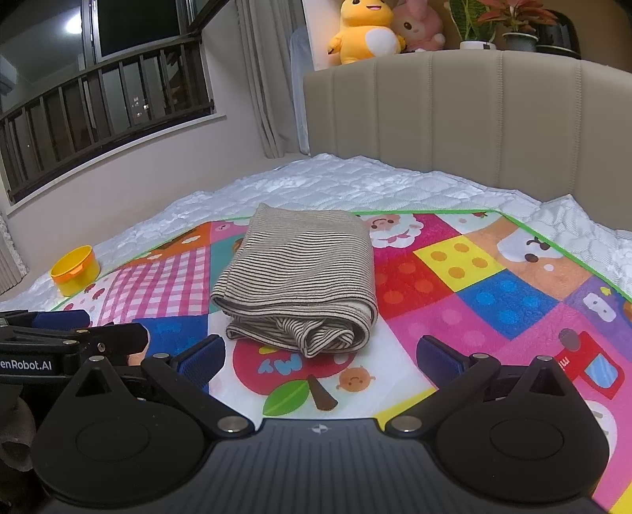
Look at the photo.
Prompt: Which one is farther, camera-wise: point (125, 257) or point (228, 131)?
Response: That would be point (228, 131).

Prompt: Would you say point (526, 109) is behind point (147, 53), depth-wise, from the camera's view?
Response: No.

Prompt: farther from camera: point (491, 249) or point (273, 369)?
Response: That's point (491, 249).

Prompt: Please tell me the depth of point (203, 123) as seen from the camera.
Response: Point (203, 123) sits about 57in away.

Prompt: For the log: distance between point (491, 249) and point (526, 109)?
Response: Straight line: 14in.

